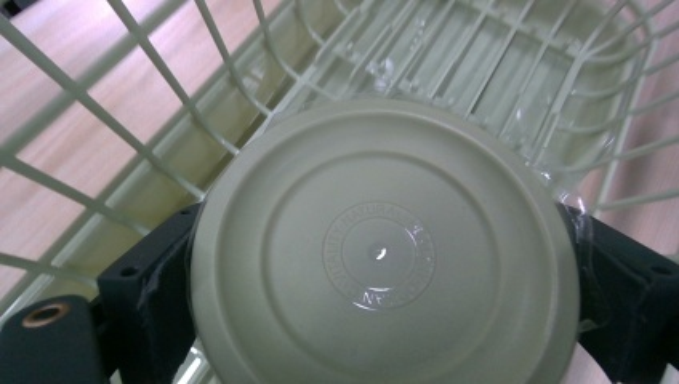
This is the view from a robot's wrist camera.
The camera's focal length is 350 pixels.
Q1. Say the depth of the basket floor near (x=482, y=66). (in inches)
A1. Its depth is about 9.2 inches.

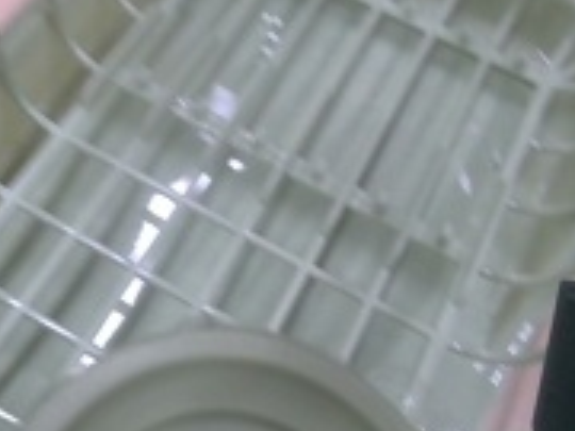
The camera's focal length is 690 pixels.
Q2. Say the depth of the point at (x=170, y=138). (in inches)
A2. Its depth is about 9.8 inches.

